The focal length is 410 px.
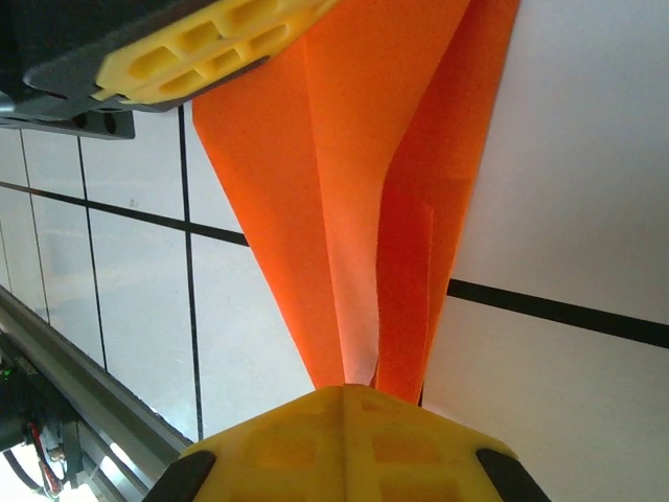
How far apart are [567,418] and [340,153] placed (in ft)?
0.241

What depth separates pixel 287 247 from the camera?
0.118 metres

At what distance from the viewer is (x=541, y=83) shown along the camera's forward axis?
2.86 inches

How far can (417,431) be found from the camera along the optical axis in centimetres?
7.1

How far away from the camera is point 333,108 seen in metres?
0.097

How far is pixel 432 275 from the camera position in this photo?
9.1 centimetres

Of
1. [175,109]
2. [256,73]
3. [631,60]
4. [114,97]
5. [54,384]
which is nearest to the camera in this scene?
[631,60]

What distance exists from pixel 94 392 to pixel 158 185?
0.175 m

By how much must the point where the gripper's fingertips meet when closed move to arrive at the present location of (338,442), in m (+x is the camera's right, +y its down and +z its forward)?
(-0.001, -0.004, -0.027)

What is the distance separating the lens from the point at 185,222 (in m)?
0.157

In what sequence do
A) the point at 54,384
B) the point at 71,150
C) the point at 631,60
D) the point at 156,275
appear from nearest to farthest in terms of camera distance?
the point at 631,60 < the point at 156,275 < the point at 71,150 < the point at 54,384

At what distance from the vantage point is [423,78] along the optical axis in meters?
0.083

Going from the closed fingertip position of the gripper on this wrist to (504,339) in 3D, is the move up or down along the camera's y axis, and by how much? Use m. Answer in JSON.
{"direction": "up", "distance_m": 0.017}

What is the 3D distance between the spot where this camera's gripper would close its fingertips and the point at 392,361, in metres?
0.017

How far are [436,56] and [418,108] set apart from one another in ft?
0.033

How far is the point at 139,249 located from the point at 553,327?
0.169 m

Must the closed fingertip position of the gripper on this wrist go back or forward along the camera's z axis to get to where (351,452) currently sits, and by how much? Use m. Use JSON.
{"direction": "back", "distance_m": 0.030}

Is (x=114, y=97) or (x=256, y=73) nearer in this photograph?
(x=114, y=97)

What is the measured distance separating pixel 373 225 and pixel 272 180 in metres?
0.036

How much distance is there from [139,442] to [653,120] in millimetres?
260

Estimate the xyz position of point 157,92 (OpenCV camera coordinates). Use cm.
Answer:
(-4.1, -3.8, 9.5)

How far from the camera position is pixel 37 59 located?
0.212 feet

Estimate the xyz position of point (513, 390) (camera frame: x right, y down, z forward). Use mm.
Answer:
(37, 28, 86)

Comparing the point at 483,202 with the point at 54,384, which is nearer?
the point at 483,202

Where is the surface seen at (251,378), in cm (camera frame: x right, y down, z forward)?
(-2.9, 4.3, 14.6)

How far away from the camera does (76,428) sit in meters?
0.299

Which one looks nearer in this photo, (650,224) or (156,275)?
(650,224)
